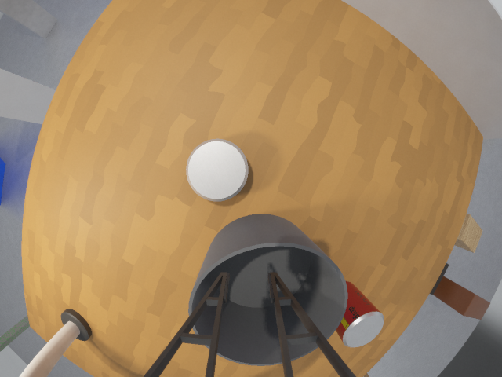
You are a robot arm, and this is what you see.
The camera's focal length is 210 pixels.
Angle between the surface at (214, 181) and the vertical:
90 degrees
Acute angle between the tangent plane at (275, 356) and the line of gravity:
0 degrees
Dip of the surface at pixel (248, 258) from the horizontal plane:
0 degrees
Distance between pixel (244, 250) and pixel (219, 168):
5.0 inches
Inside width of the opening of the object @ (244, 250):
6.7 inches
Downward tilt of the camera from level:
84 degrees
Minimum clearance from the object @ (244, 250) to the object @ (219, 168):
1.4 inches
